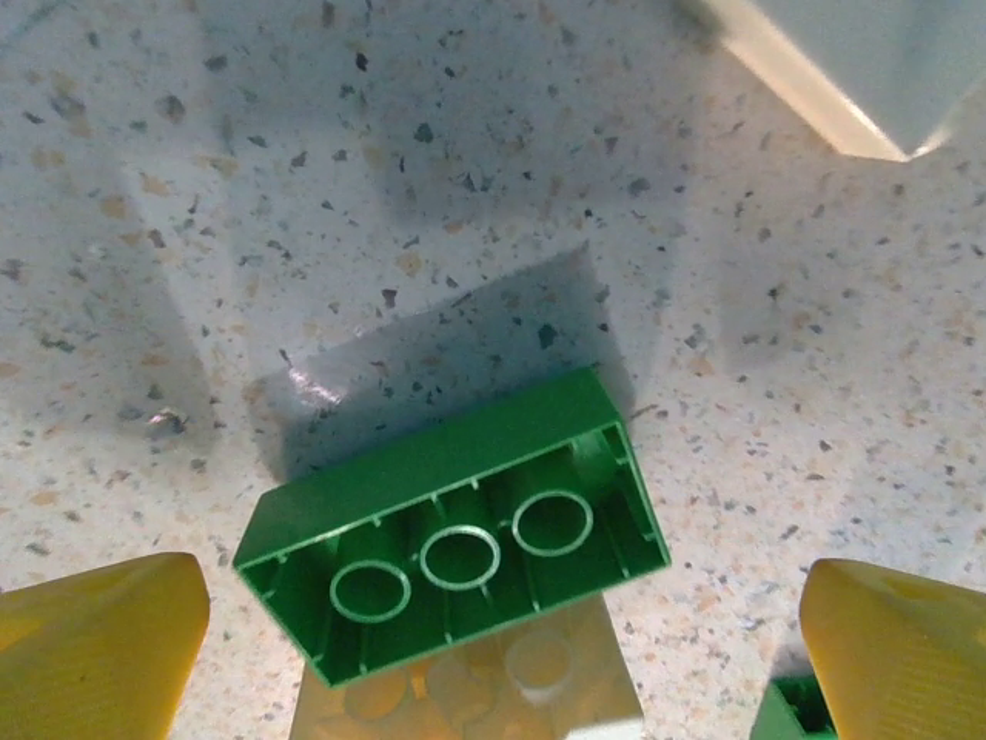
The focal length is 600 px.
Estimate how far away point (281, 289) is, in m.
0.098
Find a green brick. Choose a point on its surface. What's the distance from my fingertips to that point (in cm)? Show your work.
Where the fingertips would meet: pixel (501, 589), depth ≈ 9.3 cm
Green brick: pixel (501, 515), depth ≈ 9.9 cm
Ahead = object depth − fingertip depth = 9.9 − 9.3 = 0.6 cm
Right of the fingertips ≈ 0.0 cm
Down from the fingertips ≈ -1.0 cm
Distance = √(ahead² + right² + down²) = √(0.6² + 0.0² + (-1.0)²) = 1.2 cm
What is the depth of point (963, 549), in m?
0.137
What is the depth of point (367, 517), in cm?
9.2
